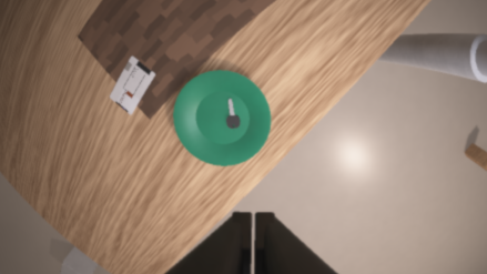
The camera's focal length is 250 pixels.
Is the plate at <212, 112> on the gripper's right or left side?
left
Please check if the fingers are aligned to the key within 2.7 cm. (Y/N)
N
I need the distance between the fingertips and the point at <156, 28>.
about 35.5 cm
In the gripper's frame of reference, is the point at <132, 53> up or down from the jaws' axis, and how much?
up 13.4 cm
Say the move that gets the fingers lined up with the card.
left 20.0 cm and up 8.4 cm
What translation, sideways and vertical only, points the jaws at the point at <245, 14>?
left 1.3 cm and up 17.7 cm
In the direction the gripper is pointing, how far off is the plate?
about 29.2 cm
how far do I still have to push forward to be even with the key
about 28.8 cm
